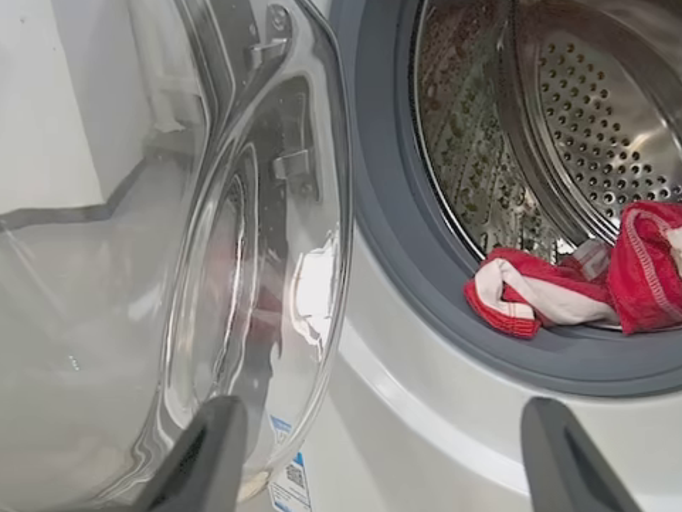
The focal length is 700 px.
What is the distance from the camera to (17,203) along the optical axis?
0.244 m

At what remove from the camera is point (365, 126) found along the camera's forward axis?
0.519 metres

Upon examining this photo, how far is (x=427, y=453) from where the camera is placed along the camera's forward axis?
540mm

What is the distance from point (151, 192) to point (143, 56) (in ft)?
0.169

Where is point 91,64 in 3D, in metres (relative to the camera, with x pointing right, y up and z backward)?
(-0.091, 0.069, -0.266)

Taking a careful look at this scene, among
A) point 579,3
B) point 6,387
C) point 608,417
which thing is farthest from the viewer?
point 579,3

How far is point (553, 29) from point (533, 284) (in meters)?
0.405

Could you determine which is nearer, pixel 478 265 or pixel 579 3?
pixel 478 265

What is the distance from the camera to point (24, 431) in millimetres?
253

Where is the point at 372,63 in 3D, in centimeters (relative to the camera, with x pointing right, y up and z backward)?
(2.2, 13.3, -50.9)

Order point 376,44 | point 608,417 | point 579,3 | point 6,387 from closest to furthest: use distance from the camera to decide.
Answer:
point 6,387 < point 608,417 < point 376,44 < point 579,3

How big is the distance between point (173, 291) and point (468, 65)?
58.5 centimetres

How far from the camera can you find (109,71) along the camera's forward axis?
0.272 meters

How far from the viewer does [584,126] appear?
798mm

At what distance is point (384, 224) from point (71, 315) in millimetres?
299

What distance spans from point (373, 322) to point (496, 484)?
0.162 metres

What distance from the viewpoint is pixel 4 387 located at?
0.245m

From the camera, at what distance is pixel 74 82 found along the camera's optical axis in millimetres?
261

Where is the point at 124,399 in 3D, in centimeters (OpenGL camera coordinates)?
(-9.0, -5.9, -28.2)

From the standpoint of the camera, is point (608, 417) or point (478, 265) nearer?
point (608, 417)

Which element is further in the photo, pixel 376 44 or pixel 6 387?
pixel 376 44

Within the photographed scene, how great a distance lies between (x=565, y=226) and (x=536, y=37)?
0.213m

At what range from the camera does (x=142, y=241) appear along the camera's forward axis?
0.286 meters
